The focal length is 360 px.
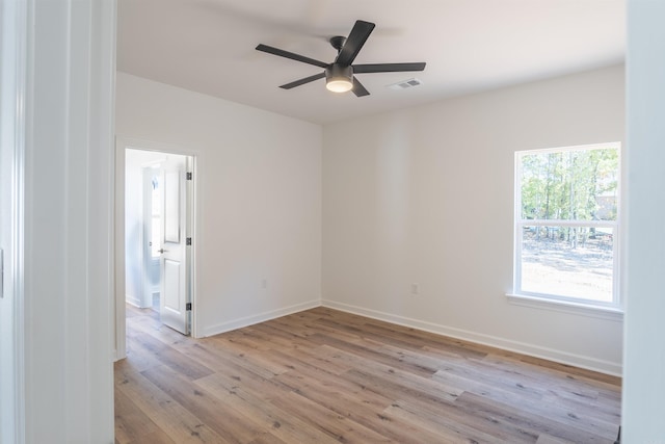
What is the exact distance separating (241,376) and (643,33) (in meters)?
3.37

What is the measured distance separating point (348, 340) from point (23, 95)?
378cm

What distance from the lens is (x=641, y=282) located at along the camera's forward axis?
290 mm

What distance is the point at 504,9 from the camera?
2.33 meters

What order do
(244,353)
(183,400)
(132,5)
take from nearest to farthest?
(132,5)
(183,400)
(244,353)

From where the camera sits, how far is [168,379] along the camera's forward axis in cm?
307

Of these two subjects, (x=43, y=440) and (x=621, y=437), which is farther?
(x=43, y=440)

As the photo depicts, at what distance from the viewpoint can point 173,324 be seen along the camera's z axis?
4.35 meters

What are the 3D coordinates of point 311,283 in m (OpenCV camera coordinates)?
(-0.32, 0.92, 5.39)

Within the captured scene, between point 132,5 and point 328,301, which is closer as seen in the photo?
point 132,5

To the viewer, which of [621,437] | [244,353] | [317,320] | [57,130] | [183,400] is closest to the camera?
[621,437]

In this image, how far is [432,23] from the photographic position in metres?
2.49

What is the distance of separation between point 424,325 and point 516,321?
1054 mm

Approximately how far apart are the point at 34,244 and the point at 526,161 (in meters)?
4.05

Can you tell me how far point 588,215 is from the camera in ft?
11.1

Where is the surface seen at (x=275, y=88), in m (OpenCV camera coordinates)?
(-0.61, -1.42, 3.83)

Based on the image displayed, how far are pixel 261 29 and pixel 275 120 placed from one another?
225 centimetres

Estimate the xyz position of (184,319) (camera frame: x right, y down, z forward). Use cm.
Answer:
(-172, 113, 415)

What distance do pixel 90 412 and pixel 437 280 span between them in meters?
3.99

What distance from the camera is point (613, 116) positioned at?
317cm

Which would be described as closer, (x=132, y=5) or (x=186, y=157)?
(x=132, y=5)

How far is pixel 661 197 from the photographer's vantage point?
0.87 ft

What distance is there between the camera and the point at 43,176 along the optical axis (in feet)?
2.14
